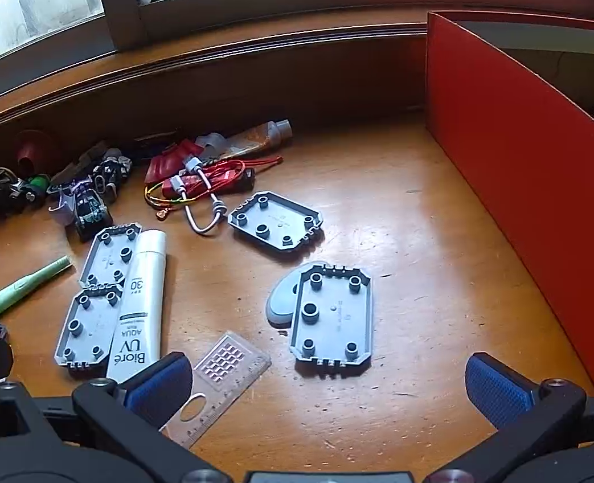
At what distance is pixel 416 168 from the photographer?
1.159ft

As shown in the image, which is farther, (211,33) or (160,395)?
(211,33)

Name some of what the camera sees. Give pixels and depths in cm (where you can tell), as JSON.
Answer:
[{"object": "red-walled box", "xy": [571, 222], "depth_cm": 19.8}, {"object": "grey plate", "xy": [335, 319], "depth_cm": 24.4}, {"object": "clear ruler", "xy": [221, 379]}]

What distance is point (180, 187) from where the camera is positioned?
35.2 cm

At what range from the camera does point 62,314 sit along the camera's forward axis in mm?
284

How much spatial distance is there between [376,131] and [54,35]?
44.5 centimetres

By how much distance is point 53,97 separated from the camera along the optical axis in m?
0.389

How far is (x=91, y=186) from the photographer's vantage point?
37.5cm

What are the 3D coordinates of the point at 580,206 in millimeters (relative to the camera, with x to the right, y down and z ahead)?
(148, -20, 187)

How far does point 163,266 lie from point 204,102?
7.74 inches

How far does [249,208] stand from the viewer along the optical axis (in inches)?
13.12

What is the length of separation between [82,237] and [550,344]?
0.365 meters

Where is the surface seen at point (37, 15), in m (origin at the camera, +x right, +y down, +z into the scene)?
(-0.424, -0.363, 0.519)

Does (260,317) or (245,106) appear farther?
(245,106)

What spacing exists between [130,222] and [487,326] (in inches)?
11.54

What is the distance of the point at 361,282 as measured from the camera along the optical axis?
0.261m

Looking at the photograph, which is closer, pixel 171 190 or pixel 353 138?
pixel 171 190

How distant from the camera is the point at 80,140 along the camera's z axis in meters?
0.417
